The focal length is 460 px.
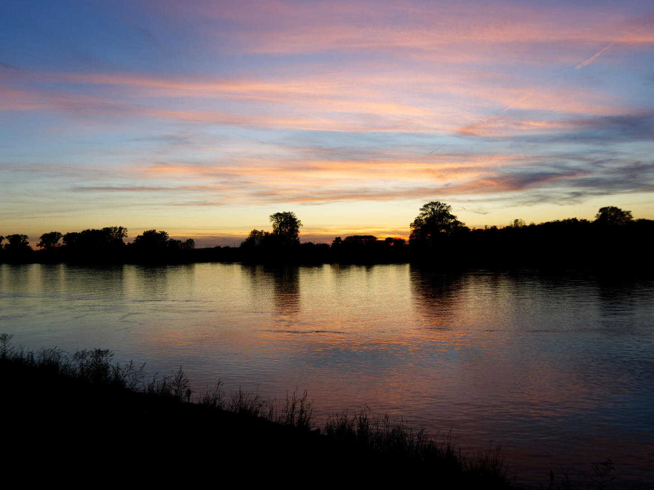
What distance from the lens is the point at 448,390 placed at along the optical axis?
2114cm

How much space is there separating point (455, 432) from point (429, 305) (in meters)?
41.9

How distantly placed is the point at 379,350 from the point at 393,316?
1762 centimetres

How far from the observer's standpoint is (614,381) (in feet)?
72.3

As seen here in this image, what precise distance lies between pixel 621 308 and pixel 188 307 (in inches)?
1958

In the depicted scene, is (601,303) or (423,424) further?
(601,303)

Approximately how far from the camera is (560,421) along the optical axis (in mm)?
16808

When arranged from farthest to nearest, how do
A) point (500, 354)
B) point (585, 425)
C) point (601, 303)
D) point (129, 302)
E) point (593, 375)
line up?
point (129, 302), point (601, 303), point (500, 354), point (593, 375), point (585, 425)

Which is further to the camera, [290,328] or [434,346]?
[290,328]

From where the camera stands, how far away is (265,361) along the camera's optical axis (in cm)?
2747

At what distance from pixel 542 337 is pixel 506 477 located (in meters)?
25.1

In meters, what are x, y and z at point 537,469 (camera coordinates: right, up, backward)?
(5.94, -6.36, -12.79)

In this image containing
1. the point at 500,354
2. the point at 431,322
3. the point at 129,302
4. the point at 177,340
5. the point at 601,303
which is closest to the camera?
the point at 500,354

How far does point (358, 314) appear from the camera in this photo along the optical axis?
5041 cm

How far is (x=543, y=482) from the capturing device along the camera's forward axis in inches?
470

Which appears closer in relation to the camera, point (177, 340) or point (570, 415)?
point (570, 415)

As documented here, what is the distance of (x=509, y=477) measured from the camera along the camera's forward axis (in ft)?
39.9

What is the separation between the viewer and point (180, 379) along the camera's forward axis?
18882mm

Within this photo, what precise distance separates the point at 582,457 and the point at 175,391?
1373 centimetres

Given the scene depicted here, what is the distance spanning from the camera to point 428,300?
62369 millimetres

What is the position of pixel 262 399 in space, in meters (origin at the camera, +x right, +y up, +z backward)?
(-2.74, -6.59, -19.62)

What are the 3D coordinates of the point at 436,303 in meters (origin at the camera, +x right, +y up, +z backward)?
(13.95, -7.51, -57.90)

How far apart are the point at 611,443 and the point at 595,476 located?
2.99 meters
